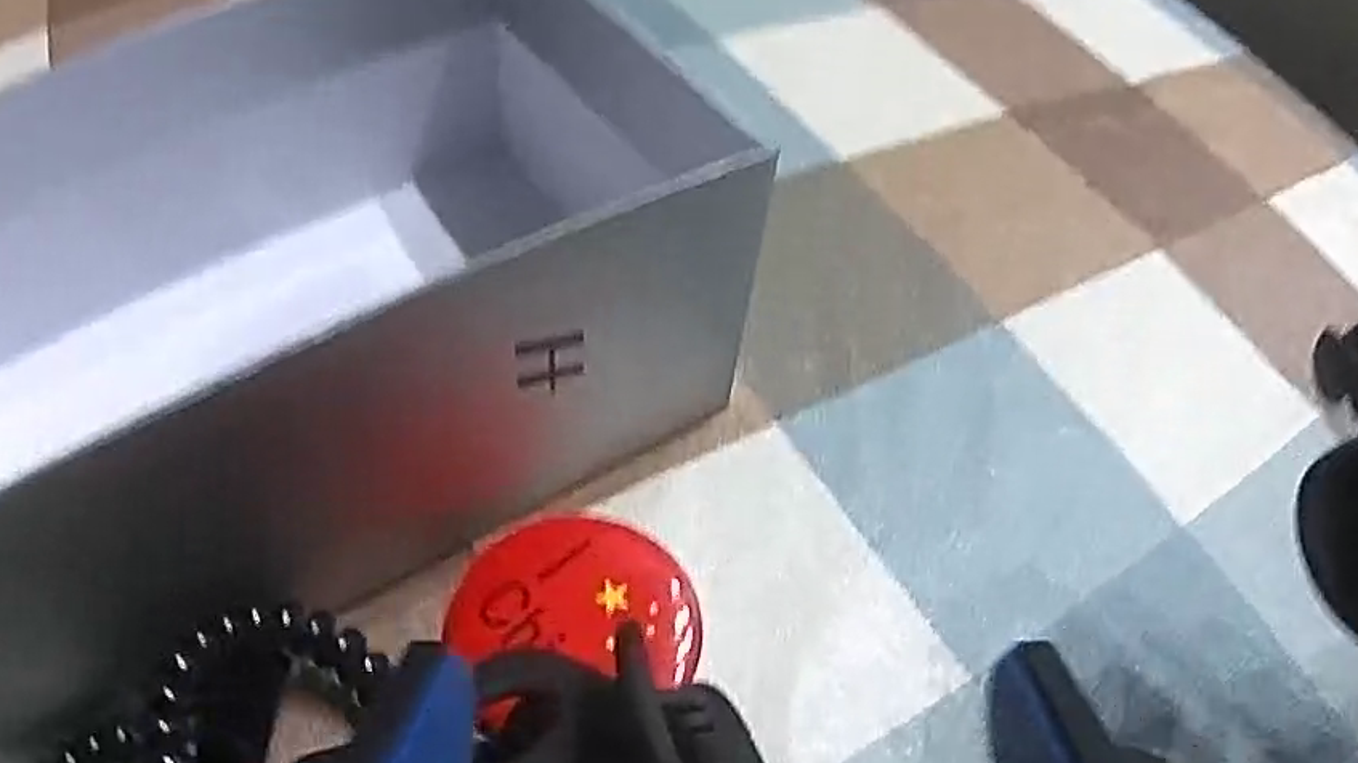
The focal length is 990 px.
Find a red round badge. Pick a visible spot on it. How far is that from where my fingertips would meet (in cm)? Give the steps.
Where the fingertips would meet: at (731, 671), depth: about 13.1 cm
Red round badge: at (577, 595), depth: about 16.0 cm
Ahead = object depth - fingertip depth = 16.0 - 13.1 = 2.9 cm
Right of the fingertips: about -2.5 cm
Down from the fingertips: about -0.5 cm
Total distance = sqrt(ahead^2 + right^2 + down^2) = sqrt(2.9^2 + (-2.5)^2 + (-0.5)^2) = 3.9 cm
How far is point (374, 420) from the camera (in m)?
0.13
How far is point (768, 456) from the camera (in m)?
0.19
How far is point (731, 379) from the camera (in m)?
0.19
